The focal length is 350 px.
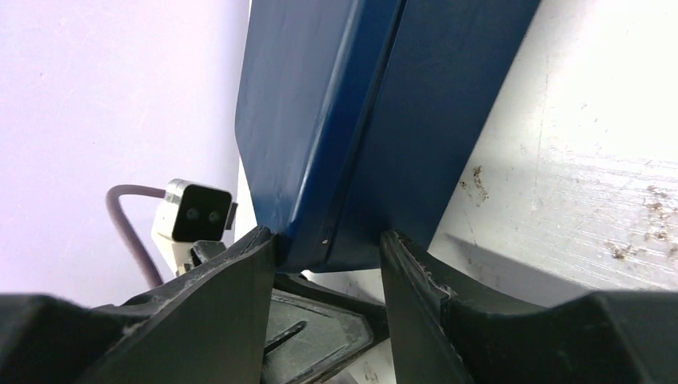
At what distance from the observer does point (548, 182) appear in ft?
0.370

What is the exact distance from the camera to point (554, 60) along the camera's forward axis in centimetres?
11.2

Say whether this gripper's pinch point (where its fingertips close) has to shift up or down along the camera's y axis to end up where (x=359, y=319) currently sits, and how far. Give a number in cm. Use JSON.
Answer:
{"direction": "down", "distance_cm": 4.2}

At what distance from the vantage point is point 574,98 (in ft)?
0.347

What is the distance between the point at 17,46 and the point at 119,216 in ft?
0.924

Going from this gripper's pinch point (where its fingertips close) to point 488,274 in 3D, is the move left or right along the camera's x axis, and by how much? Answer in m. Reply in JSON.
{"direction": "right", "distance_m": 0.061}

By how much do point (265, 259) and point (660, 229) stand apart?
0.365 feet

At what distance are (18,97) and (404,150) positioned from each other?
2.079ft

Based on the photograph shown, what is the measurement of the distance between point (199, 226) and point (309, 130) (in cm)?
17.0

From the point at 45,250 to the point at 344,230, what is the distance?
63.5 cm

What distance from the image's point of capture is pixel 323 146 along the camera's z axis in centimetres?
11.2

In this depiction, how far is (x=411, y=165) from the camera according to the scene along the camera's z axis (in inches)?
5.10

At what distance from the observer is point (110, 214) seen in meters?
0.582

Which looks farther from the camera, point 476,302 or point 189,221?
point 189,221

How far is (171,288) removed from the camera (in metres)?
0.082

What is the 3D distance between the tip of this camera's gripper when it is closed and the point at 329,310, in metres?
0.045

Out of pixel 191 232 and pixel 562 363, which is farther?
pixel 191 232

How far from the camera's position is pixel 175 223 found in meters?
0.240

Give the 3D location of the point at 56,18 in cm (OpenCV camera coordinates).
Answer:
(-41.4, -25.5, 50.7)

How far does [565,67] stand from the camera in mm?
109

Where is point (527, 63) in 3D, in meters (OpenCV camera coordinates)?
(0.067, -0.045, 0.120)

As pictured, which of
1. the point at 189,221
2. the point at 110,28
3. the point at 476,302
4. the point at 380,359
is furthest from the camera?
the point at 110,28

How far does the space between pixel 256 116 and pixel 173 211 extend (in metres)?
0.102

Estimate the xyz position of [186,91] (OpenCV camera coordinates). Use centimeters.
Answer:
(-25.9, -17.3, 59.8)

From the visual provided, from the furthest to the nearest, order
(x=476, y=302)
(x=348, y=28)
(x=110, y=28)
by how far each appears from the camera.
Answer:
(x=110, y=28) → (x=348, y=28) → (x=476, y=302)

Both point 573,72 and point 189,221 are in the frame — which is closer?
point 573,72

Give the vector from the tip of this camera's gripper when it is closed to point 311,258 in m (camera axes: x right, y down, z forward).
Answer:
(-0.007, 0.008, -0.015)
